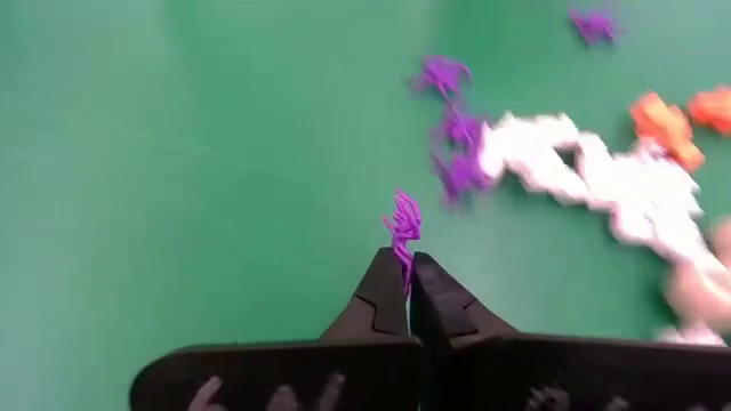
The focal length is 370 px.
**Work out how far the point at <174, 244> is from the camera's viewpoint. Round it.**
0.16m

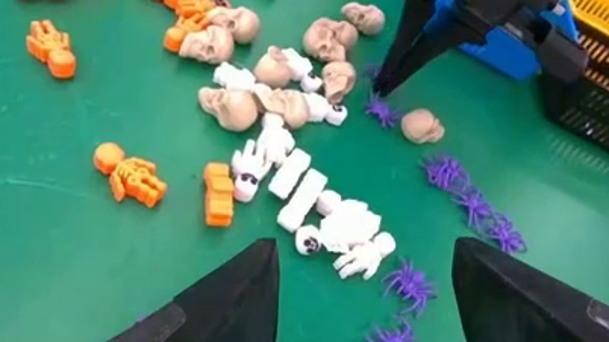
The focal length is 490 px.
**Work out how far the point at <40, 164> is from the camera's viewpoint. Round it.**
0.21m

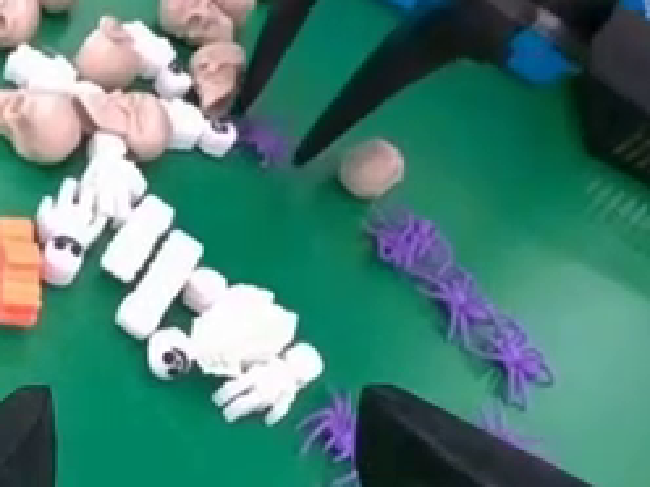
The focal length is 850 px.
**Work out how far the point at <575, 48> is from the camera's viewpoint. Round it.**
0.29m

